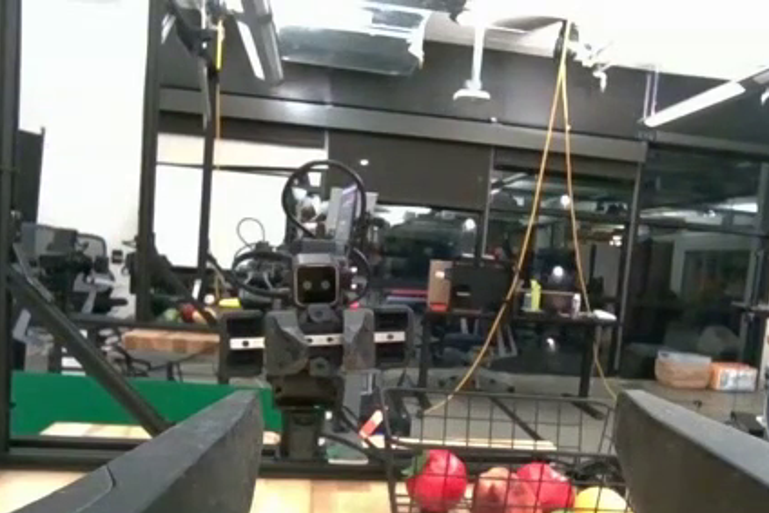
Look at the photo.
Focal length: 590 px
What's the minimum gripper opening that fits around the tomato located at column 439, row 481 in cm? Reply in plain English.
The true width of the tomato located at column 439, row 481 is 6.7 centimeters.
